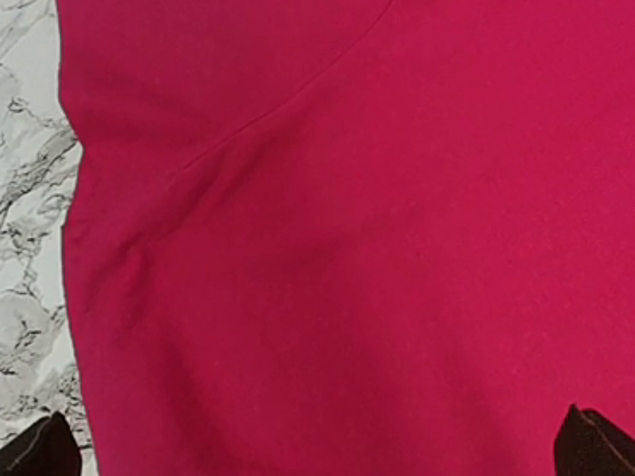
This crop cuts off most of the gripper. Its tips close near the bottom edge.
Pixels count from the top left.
Tell me the along-axis distance from the gripper's tips to the clothing at (481, 173). I need it in millimeters. A rough figure will do. 132
Tell me the along-axis distance from the gripper's tips to the sleeve. I need it in millimeters. A rough figure will do. 215
Is the sleeve on the gripper's line, within 50 millimeters? no
If the gripper were to line up with the clothing at (481, 173), would it shift left or right? right
